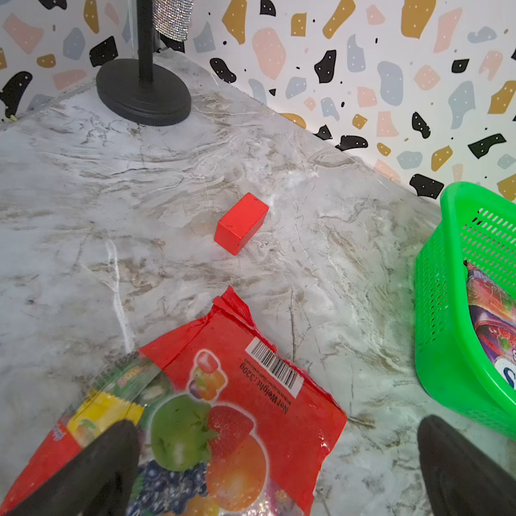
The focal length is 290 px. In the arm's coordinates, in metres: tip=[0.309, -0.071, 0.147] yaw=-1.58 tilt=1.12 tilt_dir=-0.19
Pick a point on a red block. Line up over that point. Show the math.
Red block: at (241, 223)
Going straight down, the gripper lands at: (222, 456)
Error right in the image ≈ 0.002 m
Error up in the image ≈ 0.183 m
Image right, in the arm's axes = (cos(yaw), sin(yaw)) = (cos(-1.58), sin(-1.58)) = (-0.009, -1.000)
Image up, in the arm's axes = (-sin(yaw), cos(yaw)) = (1.000, -0.009)
Move = error right × image right + error up × image up = 0.002 × (-0.009, -1.000) + 0.183 × (1.000, -0.009) = (0.183, -0.004) m
Goal = tip + move = (0.309, -0.071) + (0.183, -0.004) = (0.492, -0.075) m
Length of the move = √(0.183² + (-0.004)²) = 0.183 m
Lined up before moving (within 0.02 m)? 0.183 ≥ 0.02, so no
